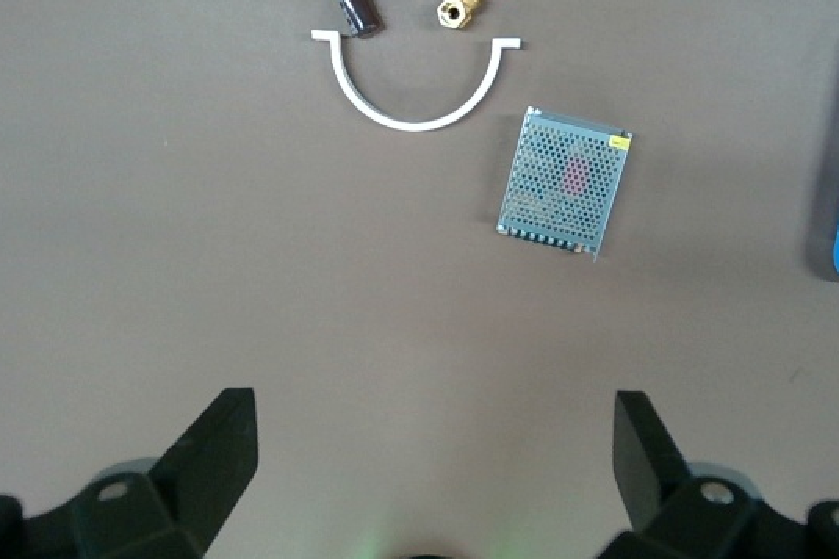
gripper aperture needed for the perforated metal box near (x=567, y=168)? I need it in cm. Leave out the unit.
10.0

what is distance of the perforated metal box near (x=567, y=168) to the camera
I need it in cm. Leave out the unit.
57.9

